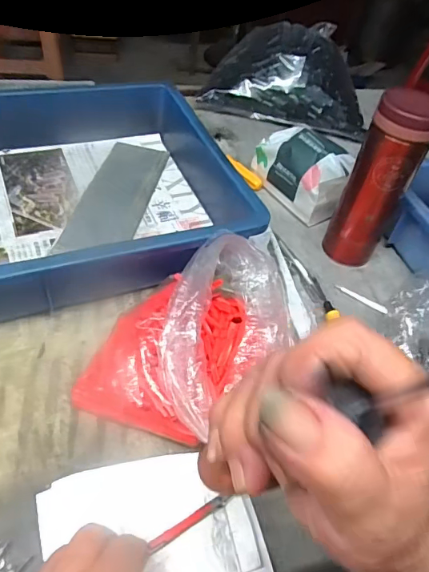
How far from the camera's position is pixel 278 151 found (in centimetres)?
57.4

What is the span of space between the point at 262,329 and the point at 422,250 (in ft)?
0.816

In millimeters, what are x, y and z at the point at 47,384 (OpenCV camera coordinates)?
(-139, 82, 377)

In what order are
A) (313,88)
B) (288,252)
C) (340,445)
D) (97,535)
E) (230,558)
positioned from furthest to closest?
(313,88) → (288,252) → (230,558) → (97,535) → (340,445)

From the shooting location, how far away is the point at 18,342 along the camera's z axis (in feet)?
1.311

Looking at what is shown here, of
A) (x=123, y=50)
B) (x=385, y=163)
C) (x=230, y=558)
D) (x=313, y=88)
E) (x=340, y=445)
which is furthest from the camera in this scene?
(x=123, y=50)

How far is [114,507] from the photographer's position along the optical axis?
0.969 ft

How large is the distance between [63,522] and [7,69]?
79.63 inches

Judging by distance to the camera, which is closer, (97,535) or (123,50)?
(97,535)

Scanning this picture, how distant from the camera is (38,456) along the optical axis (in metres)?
0.338

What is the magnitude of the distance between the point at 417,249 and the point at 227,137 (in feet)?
1.036

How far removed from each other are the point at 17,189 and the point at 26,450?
0.310m

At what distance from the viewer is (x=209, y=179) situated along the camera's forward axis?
516mm

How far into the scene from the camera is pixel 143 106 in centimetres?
60.0

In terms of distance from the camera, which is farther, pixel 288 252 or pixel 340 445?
pixel 288 252

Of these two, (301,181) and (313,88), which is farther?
(313,88)

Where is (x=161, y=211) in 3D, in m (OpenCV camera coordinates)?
(-0.062, -0.087, 0.532)

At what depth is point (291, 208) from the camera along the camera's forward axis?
0.579 metres

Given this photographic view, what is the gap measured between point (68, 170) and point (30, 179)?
0.048 m

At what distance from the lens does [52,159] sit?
1.859 ft

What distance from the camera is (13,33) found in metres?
2.022

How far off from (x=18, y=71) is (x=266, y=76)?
1555 millimetres

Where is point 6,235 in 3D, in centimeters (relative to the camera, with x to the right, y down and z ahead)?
(-21.6, -5.2, 47.2)
